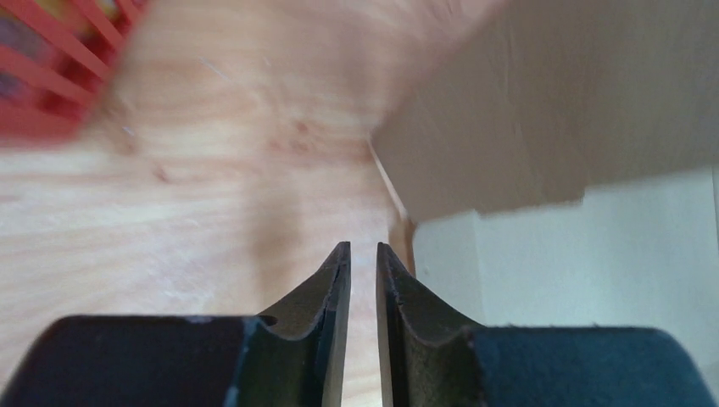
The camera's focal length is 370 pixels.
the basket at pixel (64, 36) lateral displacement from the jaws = 10 cm to the left
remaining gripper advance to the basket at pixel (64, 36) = 4 cm
